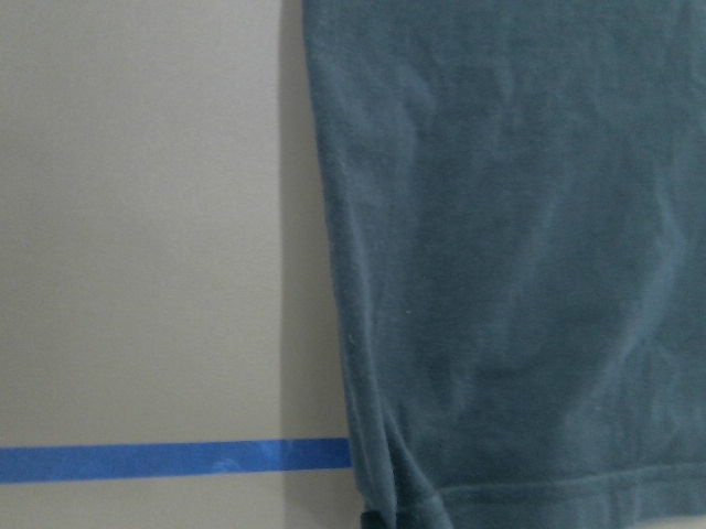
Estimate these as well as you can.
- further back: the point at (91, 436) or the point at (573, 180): the point at (573, 180)
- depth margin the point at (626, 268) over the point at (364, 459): 4.5cm
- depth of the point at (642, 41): 23.7cm
